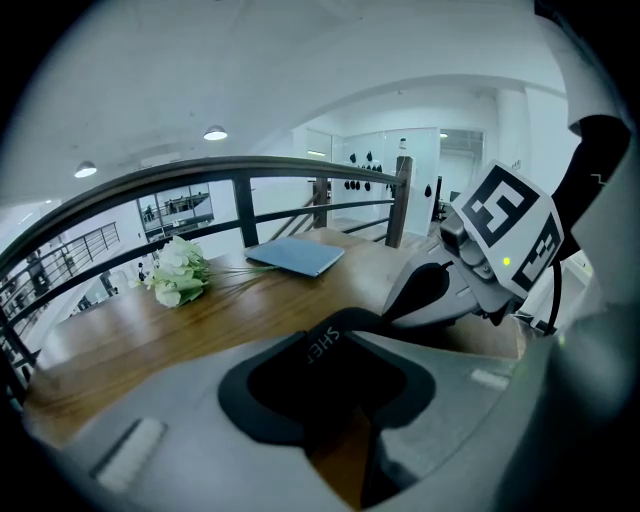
<question>Which has more distance from the camera: point (200, 346) or point (375, 121)?</question>
<answer>point (375, 121)</answer>
<question>Which has more distance from the camera: point (414, 221) or point (349, 336)?</question>
<answer>point (414, 221)</answer>
<question>Which has more distance from the camera: point (259, 252) or point (388, 183)?</question>
<answer>point (388, 183)</answer>
<question>Distance of point (292, 134) from camera < 4100 millimetres? Yes or no?</question>
<answer>yes</answer>
<question>Please estimate how far point (388, 183) lies from point (259, 252). Give it in mm. A rough figure will do.</question>
<answer>roughly 1291 millimetres</answer>
